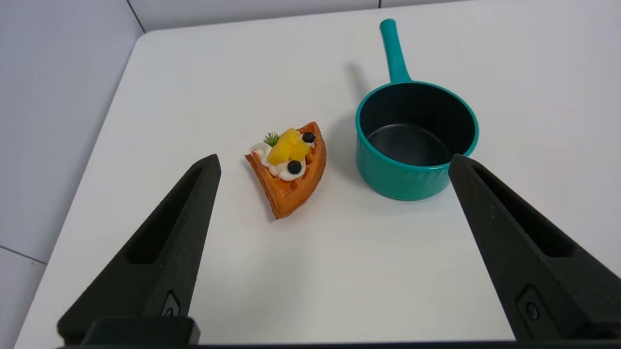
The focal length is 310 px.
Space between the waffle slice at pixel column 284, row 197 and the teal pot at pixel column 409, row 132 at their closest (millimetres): 31
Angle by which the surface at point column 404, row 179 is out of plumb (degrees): 5
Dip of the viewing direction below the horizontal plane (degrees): 56
